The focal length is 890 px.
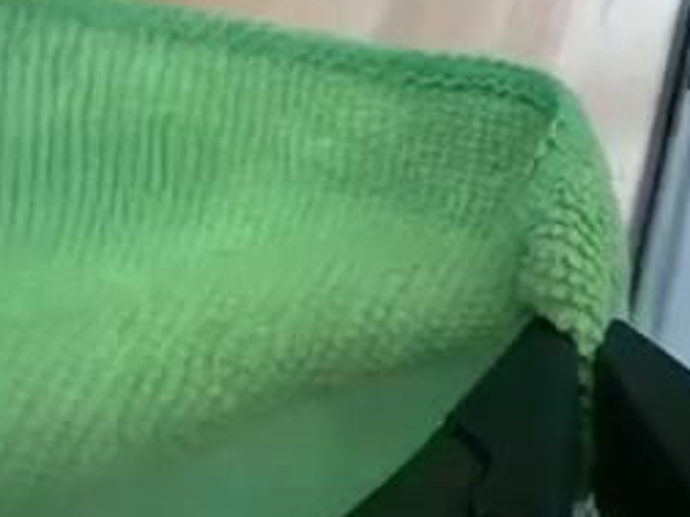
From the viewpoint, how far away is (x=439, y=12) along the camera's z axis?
228 millimetres

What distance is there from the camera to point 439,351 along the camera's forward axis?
123 mm

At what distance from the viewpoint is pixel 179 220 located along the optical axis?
0.447 ft

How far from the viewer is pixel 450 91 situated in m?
0.125

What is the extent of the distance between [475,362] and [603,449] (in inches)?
1.42

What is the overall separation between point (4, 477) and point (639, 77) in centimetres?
25.7

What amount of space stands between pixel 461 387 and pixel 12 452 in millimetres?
60

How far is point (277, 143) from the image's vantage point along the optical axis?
136 millimetres

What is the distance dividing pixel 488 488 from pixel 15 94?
0.098 meters

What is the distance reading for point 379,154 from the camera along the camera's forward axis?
0.429 ft

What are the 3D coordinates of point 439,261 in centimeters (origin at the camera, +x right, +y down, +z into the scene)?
(1.4, 0.0, 12.4)

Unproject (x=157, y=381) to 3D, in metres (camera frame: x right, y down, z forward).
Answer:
(-0.024, 0.016, 0.128)

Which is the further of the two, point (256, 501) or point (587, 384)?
point (256, 501)

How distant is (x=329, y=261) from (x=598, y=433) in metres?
0.052

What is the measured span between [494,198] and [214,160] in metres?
0.043

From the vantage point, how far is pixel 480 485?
6.5 centimetres

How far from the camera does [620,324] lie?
101mm

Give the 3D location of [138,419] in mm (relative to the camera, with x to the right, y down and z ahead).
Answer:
(-27, 22, 128)

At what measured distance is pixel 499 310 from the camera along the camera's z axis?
0.393ft

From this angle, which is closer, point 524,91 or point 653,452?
point 653,452

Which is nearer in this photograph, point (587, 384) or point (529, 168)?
point (587, 384)
